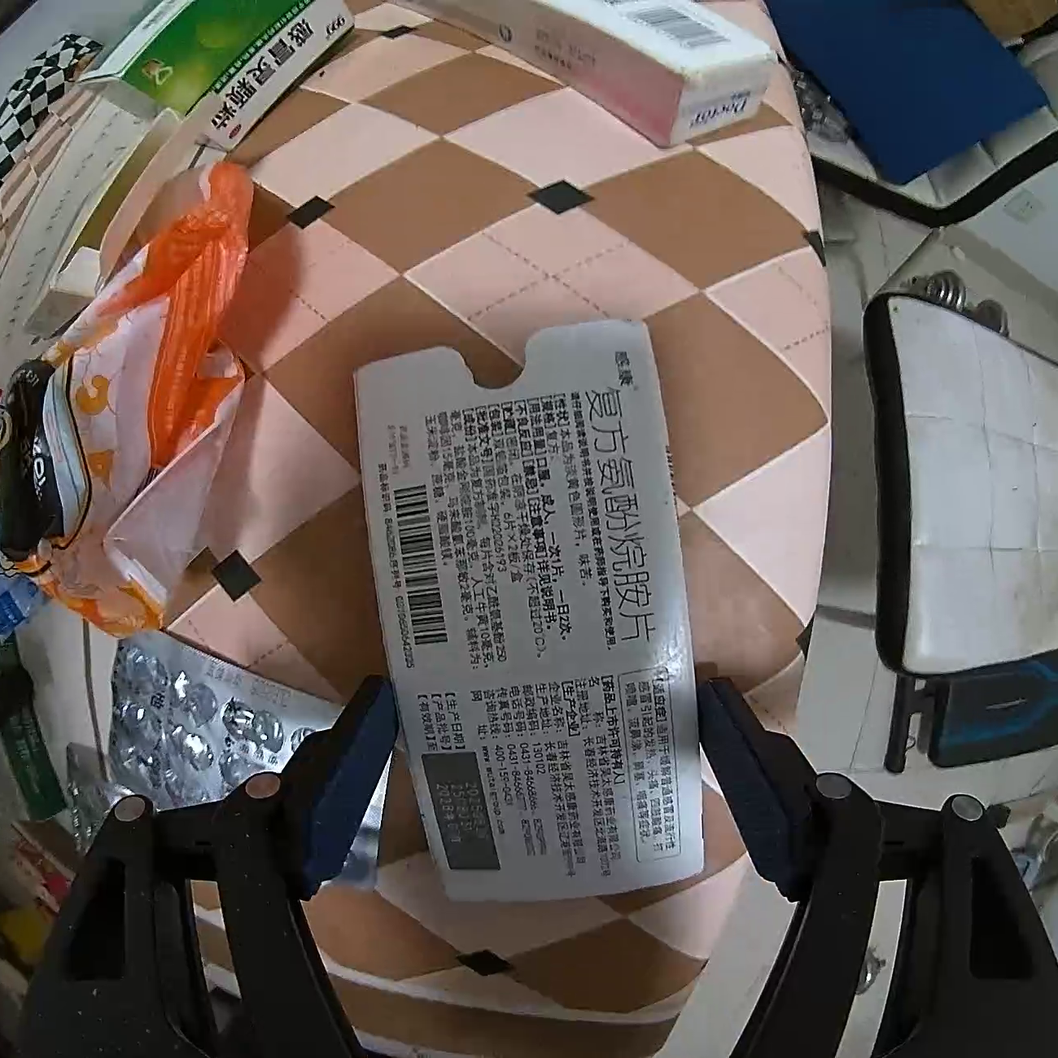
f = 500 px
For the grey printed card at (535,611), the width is 6.5 centimetres.
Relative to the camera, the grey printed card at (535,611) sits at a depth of 10.2 centimetres.
